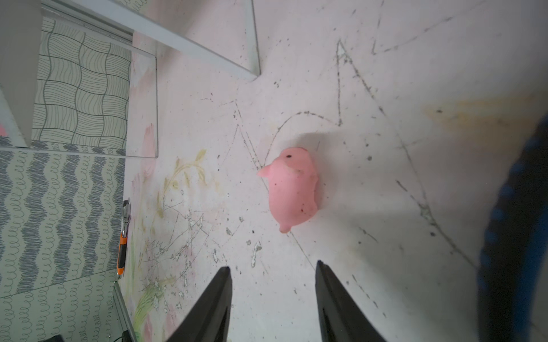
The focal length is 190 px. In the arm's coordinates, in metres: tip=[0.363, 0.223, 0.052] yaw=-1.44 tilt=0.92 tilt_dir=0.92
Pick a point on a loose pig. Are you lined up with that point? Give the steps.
Loose pig: at (292, 189)
Where the gripper would land if it went straight down: (315, 257)
Gap right in the image ~ 0.000 m
Gap up in the image ~ 0.040 m
Image right, in the arm's axes = (cos(yaw), sin(yaw)) = (cos(-1.44), sin(-1.44)) = (0.130, -0.991)
Image up, in the arm's axes = (-sin(yaw), cos(yaw)) = (0.991, 0.130)
Move = gap right * image right + gap up * image up = 0.000 * (0.130, -0.991) + 0.040 * (0.991, 0.130) = (0.040, 0.005) m
Goal = tip + move = (0.363, 0.223) + (0.040, 0.005) = (0.403, 0.228) m
Length of the move = sqrt(0.040**2 + 0.005**2) = 0.040 m
Lined up (within 0.02 m)? 0.040 >= 0.02, so no
